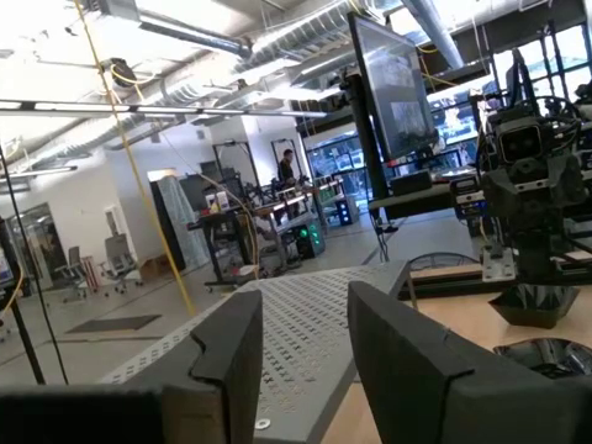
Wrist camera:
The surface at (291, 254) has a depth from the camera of 5366 millimetres.
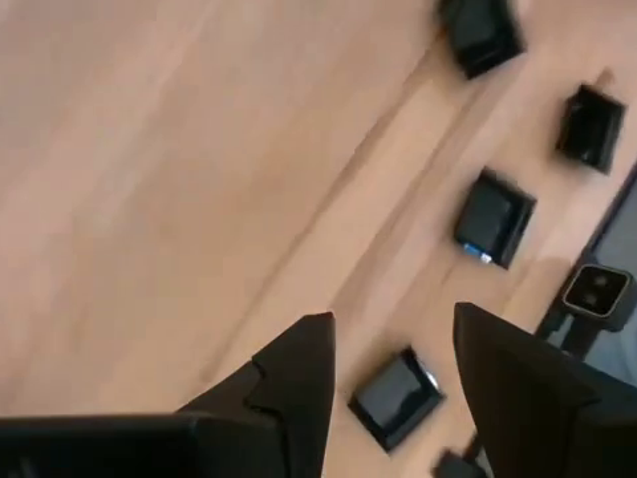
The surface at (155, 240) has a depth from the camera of 258 millimetres.
